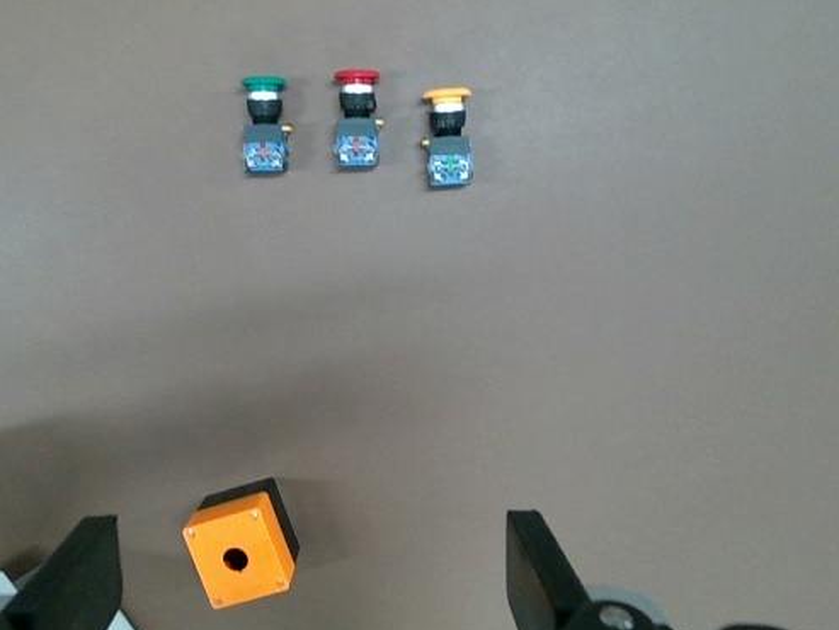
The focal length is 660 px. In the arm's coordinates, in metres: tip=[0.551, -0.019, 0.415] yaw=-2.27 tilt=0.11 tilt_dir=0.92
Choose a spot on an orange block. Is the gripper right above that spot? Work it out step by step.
Orange block: at (240, 538)
Where the gripper would land: (390, 295)
Error right in the image ≈ -0.125 m
Error up in the image ≈ -0.198 m
Image right, in the arm's axes = (cos(yaw), sin(yaw)) = (cos(-2.27), sin(-2.27)) = (-0.644, -0.765)
Image up, in the arm's axes = (-sin(yaw), cos(yaw)) = (0.765, -0.644)
Move = error right × image right + error up × image up = -0.125 × (-0.644, -0.765) + (-0.198) × (0.765, -0.644) = (-0.071, 0.223) m
Goal = tip + move = (0.551, -0.019) + (-0.071, 0.223) = (0.480, 0.204) m
Length of the move = √((-0.071)² + 0.223²) = 0.234 m
Lined up (within 0.02 m)? 0.234 ≥ 0.02, so no
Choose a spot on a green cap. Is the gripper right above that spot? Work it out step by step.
Green cap: at (256, 82)
Where the gripper would land: (390, 295)
Error right in the image ≈ -0.105 m
Error up in the image ≈ 0.179 m
Image right, in the arm's axes = (cos(yaw), sin(yaw)) = (cos(-2.27), sin(-2.27)) = (-0.644, -0.765)
Image up, in the arm's axes = (-sin(yaw), cos(yaw)) = (0.765, -0.644)
Move = error right × image right + error up × image up = -0.105 × (-0.644, -0.765) + 0.179 × (0.765, -0.644) = (0.205, -0.035) m
Goal = tip + move = (0.551, -0.019) + (0.205, -0.035) = (0.756, -0.054) m
Length of the move = √(0.205² + (-0.035)²) = 0.208 m
Lined up (within 0.02 m)? 0.208 ≥ 0.02, so no
